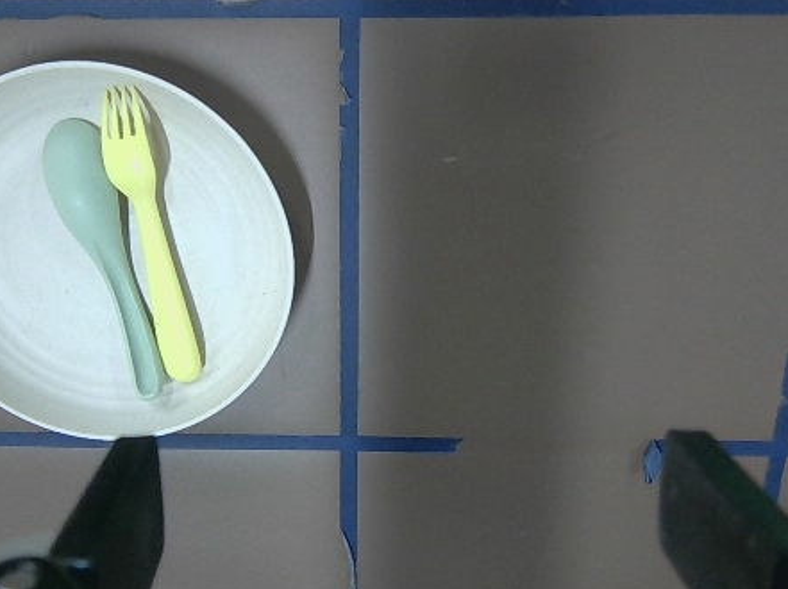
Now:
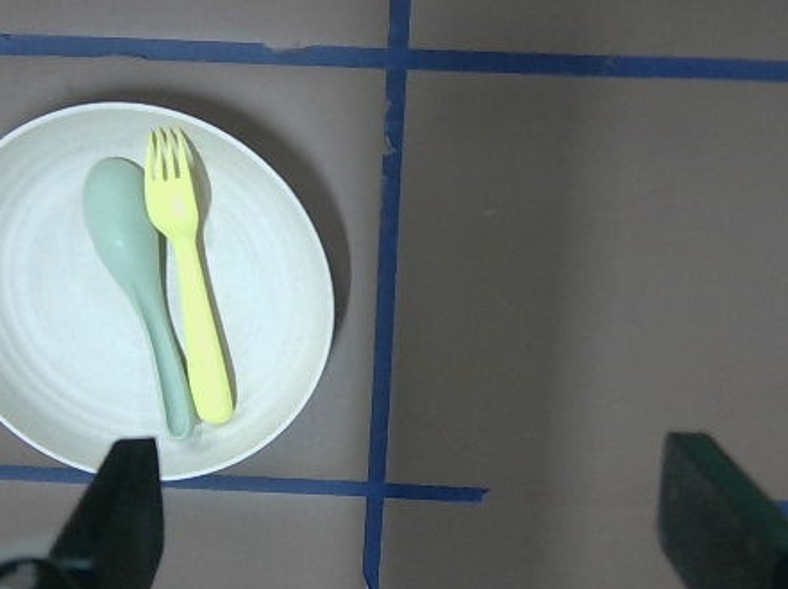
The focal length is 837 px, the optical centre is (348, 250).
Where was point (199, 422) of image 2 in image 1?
[169, 380]
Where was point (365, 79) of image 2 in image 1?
[318, 29]
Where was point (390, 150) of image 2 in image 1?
[346, 100]
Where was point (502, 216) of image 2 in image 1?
[463, 163]
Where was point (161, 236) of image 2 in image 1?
[121, 195]
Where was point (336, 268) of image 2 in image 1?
[297, 222]
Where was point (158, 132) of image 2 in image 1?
[112, 91]
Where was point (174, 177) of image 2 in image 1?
[129, 135]
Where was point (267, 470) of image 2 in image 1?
[237, 425]
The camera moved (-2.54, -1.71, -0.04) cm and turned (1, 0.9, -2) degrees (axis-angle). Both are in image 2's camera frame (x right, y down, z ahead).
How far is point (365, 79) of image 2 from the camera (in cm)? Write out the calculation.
Match in image 1: (318, 29)
Lens distortion: small
With the camera's turn undone = (318, 29) rotated by (-1, -0.9, 2) degrees = (312, 43)
Shift in x = 312 - 365 = -53 px
Pixels from centre = 312 - 348 = -36 px
Depth = (focal length × move right - pixels from centre × move ahead) / shift = (837 × (-2.54) - (-36) × (-0.04)) / (-53) = (-2125.98 - 1.44) / (-53) = -2127.42 / (-53) = 40.1 cm
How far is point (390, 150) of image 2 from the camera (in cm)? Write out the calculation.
Match in image 1: (346, 100)
Lens distortion: small
With the camera's turn undone = (346, 100) rotated by (-1, -0.9, 2) degrees = (338, 115)
Shift in x = 338 - 390 = -52 px
Pixels from centre = 338 - 348 = -10 px
Depth = (focal length × move right - pixels from centre × move ahead) / shift = (837 × (-2.54) - (-10) × (-0.04)) / (-52) = (-2125.98 - 0.4) / (-52) = -2126.38 / (-52) = 40.9 cm
